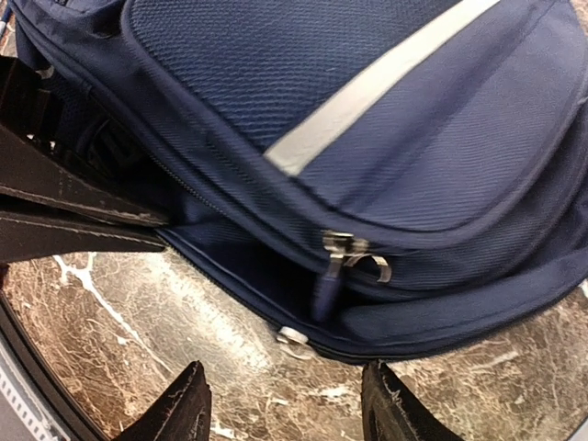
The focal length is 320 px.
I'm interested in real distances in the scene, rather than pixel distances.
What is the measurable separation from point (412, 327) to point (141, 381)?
207 mm

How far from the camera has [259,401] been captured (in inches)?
7.67

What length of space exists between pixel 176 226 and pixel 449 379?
0.654 feet

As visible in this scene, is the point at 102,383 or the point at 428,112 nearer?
the point at 428,112

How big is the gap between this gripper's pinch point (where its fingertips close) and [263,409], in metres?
0.130

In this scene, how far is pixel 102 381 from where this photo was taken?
21.1 centimetres

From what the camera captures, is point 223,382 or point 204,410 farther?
point 223,382

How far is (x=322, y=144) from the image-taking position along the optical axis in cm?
8.0

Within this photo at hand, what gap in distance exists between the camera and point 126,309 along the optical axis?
0.684 ft

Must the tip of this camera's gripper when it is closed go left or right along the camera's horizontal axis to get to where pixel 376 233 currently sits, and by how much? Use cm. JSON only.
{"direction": "right", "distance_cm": 2.3}

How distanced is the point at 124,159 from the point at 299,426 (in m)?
0.202

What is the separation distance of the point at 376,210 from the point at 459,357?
16.7cm

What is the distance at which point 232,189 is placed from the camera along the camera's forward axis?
100 millimetres

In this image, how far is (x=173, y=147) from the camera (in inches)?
4.01

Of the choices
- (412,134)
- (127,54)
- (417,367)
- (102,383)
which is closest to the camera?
(412,134)

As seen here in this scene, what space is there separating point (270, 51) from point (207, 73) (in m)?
0.020

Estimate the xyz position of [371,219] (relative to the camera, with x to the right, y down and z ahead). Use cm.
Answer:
(2.2, -0.1, 8.0)

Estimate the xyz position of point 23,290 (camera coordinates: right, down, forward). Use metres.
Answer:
(-0.252, 0.067, 0.225)

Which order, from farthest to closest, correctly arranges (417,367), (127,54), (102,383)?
(102,383), (417,367), (127,54)

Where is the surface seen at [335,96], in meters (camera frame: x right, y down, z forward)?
(0.014, -0.035, 0.082)

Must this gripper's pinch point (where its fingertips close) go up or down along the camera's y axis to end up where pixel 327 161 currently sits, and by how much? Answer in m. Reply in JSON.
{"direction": "up", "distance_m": 0.068}

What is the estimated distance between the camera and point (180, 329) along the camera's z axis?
203 millimetres

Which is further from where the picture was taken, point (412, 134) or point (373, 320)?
point (373, 320)

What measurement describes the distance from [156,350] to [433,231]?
0.675 feet

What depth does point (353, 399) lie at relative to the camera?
18.7cm

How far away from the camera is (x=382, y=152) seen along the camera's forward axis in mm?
80

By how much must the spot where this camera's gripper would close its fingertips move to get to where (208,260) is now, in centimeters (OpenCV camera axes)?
(-2.7, -3.9, 1.1)
